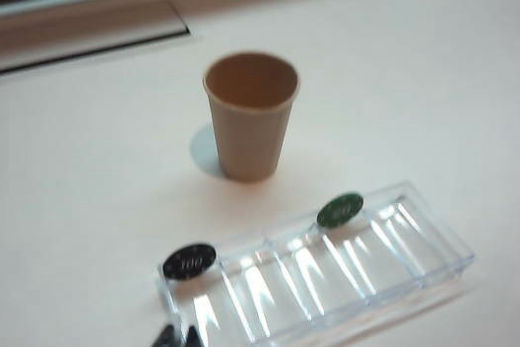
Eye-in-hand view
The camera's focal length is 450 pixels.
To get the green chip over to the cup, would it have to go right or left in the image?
Left.
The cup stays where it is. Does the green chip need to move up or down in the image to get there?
Up.
